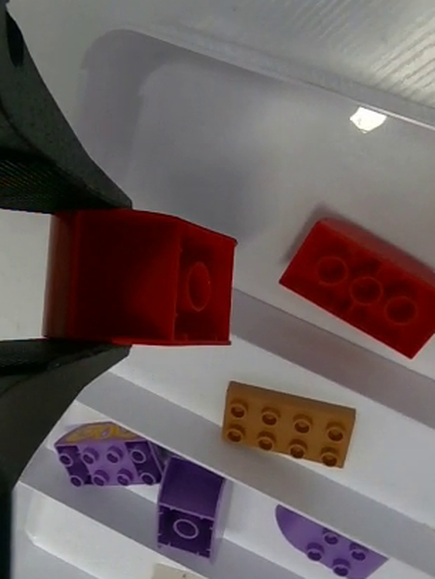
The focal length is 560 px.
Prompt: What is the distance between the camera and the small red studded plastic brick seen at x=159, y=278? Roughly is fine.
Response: Approx. 5 in

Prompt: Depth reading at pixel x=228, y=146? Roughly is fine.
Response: Approx. 9 in

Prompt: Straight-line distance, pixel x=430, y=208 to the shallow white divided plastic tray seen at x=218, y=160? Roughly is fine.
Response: Approx. 3 in

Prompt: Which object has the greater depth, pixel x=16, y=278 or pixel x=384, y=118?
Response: Pixel x=16, y=278

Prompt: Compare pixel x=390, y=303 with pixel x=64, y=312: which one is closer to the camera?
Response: Pixel x=64, y=312

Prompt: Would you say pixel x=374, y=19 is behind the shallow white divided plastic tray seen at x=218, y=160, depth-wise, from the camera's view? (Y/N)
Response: N

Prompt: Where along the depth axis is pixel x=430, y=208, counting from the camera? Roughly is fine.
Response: Approx. 9 in

